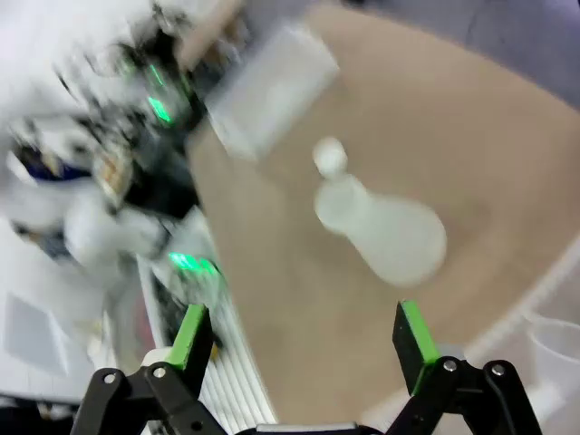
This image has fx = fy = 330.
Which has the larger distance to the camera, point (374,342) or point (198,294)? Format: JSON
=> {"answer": "point (198,294)"}
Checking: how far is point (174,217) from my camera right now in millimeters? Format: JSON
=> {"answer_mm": 2300}
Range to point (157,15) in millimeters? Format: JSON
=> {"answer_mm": 434}
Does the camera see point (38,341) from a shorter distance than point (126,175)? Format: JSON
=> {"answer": true}
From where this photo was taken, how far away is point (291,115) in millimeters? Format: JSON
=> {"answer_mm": 635}
